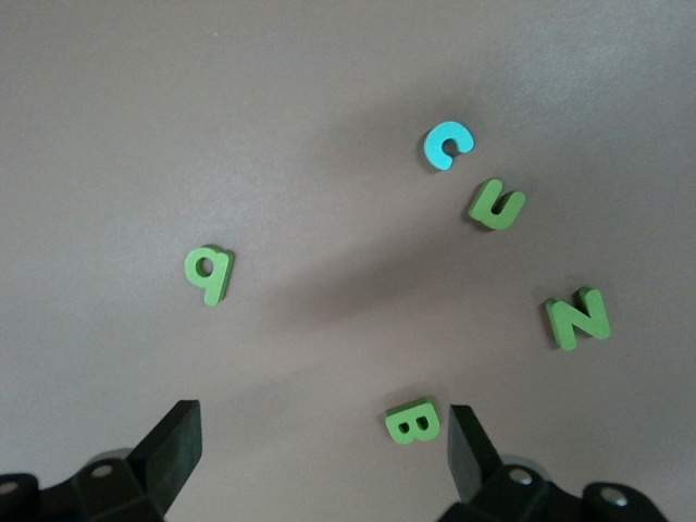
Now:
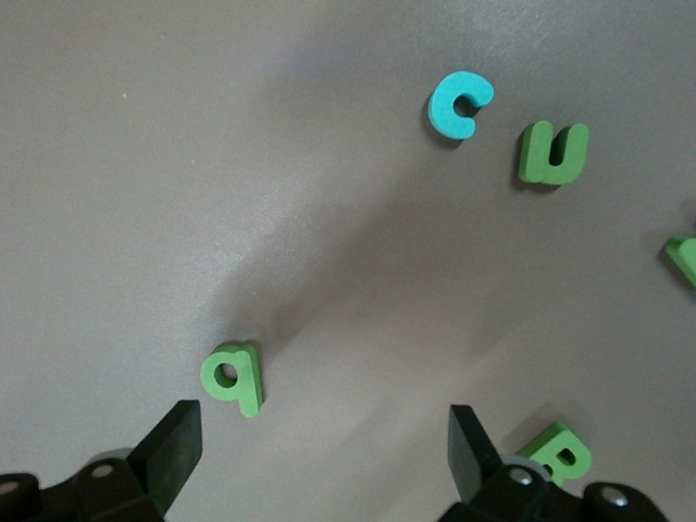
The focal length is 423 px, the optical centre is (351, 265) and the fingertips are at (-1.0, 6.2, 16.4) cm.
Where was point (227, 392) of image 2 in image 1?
[200, 280]
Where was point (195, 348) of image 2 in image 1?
[188, 239]
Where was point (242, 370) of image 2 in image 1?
[218, 268]
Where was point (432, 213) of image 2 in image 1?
[399, 213]
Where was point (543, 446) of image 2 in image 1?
[406, 409]
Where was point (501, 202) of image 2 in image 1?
[450, 225]
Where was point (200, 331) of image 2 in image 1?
[198, 228]
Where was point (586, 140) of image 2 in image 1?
[521, 205]
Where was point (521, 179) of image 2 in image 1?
[468, 214]
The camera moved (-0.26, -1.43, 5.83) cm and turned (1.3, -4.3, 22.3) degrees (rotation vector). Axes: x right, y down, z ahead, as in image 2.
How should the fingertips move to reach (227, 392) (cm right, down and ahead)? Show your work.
Same point in image 1: (200, 280)
Lens distortion: small
With the camera's turn undone = (200, 280) rotated by (-1.3, 4.3, -22.3) degrees = (252, 338)
Parallax in y = 338 − 392 = -54 px
Pixels from centre = 338 − 265 = 73 px
Depth = (focal length × move down − pixels from centre × move ahead) / parallax = (423 × (-1.43) − 73 × 5.83) / (-54) = (-604.89 − 425.59) / (-54) = -1030.48 / (-54) = 19.1 cm
Right of the camera = (x − centre x) × depth / focal length = (227 − 351) × 19.1 / 423 = -5.6 cm
Down from the camera = (y − centre y) × depth / focal length = (392 − 265) × 19.1 / 423 = 5.7 cm
Offset = (right, down, depth) − fingertips = (-5.6, 5.7, 19.1) − (-1.0, 6.2, 16.4) = (-4.6, -0.5, 2.7) cm
Would closing now pinch that exact spot? no
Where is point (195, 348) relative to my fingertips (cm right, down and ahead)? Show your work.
Same point in image 1: (188, 239)
Lens distortion: small
With the camera's turn undone = (188, 239) rotated by (-1.3, 4.3, -22.3) degrees = (227, 305)
Parallax in y = 305 − 348 = -43 px
Pixels from centre = 305 − 265 = 40 px
Depth = (focal length × move down − pixels from centre × move ahead) / parallax = (423 × (-1.43) − 40 × 5.83) / (-43) = (-604.89 − 233.2) / (-43) = -838.09 / (-43) = 19.5 cm
Right of the camera = (x − centre x) × depth / focal length = (195 − 351) × 19.5 / 423 = -7.2 cm
Down from the camera = (y − centre y) × depth / focal length = (348 − 265) × 19.5 / 423 = 3.8 cm
Offset = (right, down, depth) − fingertips = (-7.2, 3.8, 19.5) − (-1.0, 6.2, 16.4) = (-6.2, -2.4, 3.1) cm
Would closing now pinch that exact spot? no
